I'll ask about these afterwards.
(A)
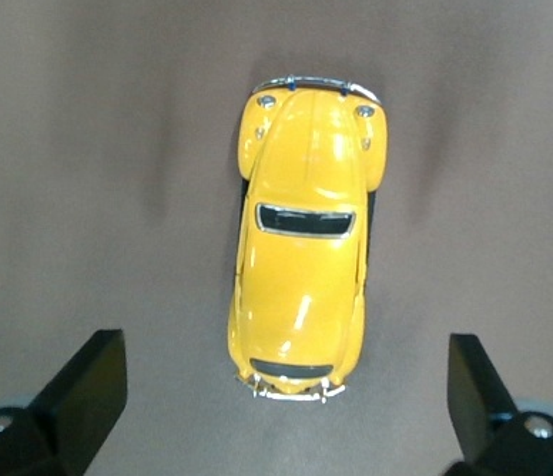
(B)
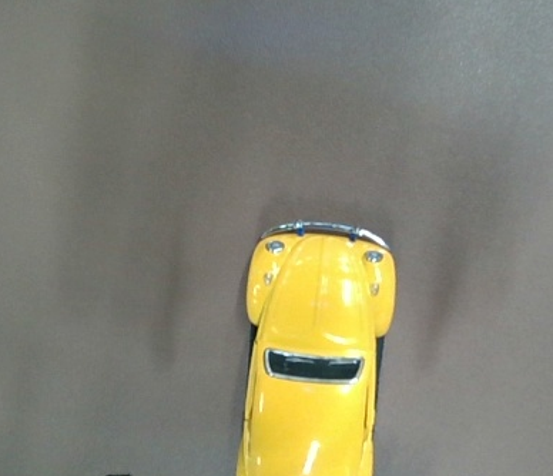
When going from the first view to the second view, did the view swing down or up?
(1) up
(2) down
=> 1
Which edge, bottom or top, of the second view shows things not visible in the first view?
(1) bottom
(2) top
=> 2
